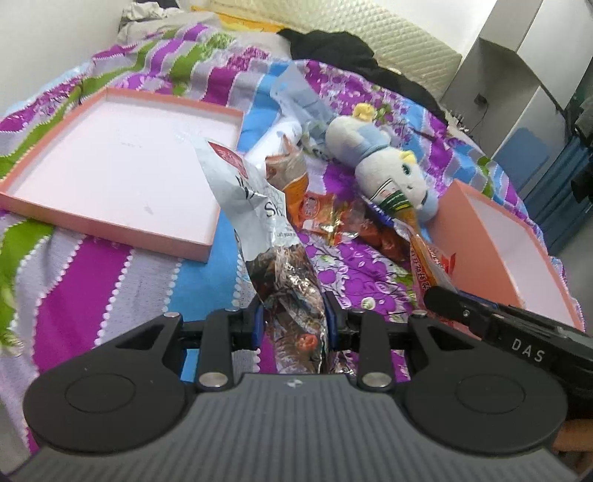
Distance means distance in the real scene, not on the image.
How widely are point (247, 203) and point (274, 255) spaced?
3.0 cm

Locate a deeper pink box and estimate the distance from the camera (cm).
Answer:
(497, 252), 32.4 cm

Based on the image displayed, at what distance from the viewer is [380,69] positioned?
2.737 ft

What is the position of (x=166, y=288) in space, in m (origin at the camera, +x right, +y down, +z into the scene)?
(-0.129, 0.055, 0.251)

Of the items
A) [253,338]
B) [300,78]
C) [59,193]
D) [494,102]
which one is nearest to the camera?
[253,338]

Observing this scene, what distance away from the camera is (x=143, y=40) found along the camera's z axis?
0.618 meters

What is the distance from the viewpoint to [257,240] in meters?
0.138

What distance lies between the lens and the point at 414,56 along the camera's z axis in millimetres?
1554

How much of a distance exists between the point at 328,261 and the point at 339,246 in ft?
0.101

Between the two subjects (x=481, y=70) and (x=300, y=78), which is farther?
(x=481, y=70)

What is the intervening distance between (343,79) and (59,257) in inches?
28.11

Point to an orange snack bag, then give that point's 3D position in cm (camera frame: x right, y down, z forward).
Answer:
(291, 178), at (-0.6, -7.1, 35.6)

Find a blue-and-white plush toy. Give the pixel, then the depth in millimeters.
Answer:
[386,171], 441 millimeters

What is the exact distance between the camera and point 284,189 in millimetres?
355

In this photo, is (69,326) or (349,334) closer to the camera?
(349,334)

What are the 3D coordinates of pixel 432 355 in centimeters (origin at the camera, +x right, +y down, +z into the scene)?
(3.9, 3.5, 6.8)

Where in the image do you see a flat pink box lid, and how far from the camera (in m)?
[111, 174], 0.319 m

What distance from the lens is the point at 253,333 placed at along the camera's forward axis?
3.75 inches

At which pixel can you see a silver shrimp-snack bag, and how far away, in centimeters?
(271, 230), 14.0 centimeters

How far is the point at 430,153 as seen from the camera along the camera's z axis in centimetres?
72.2

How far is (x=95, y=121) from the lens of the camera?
0.380 meters

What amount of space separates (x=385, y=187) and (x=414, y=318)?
0.377 meters
